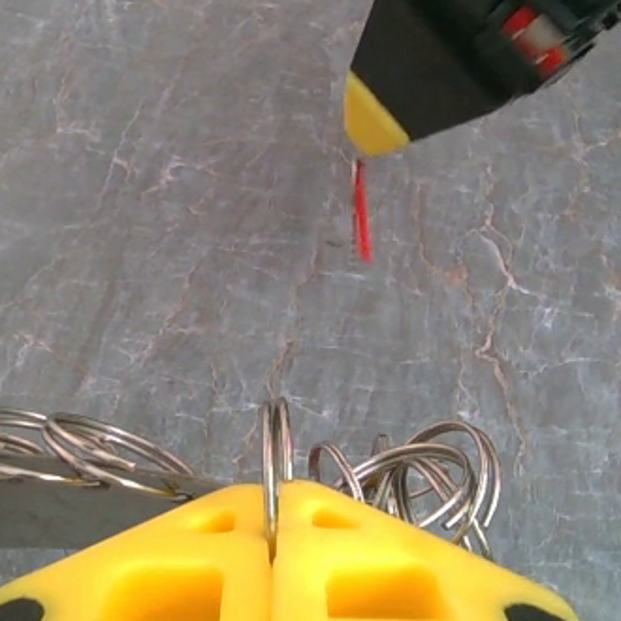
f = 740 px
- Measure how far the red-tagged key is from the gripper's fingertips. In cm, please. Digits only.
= 32.3
